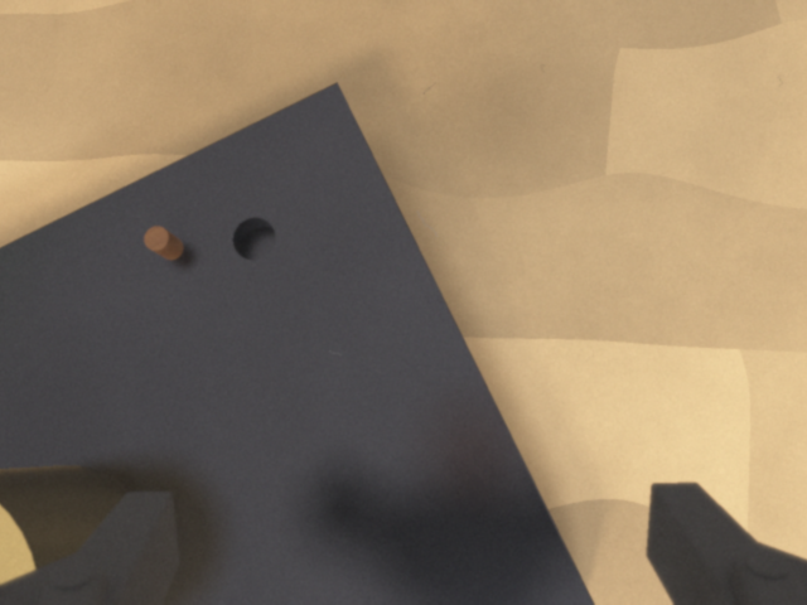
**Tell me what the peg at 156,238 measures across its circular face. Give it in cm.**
0.7 cm

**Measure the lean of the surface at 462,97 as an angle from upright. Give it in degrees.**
90 degrees

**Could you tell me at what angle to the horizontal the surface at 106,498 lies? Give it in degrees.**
90 degrees

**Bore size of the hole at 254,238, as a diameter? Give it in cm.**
1.3 cm

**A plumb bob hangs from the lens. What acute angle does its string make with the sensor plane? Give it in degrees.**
79 degrees

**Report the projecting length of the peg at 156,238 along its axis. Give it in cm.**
1.2 cm

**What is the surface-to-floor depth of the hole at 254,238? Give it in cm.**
1.0 cm

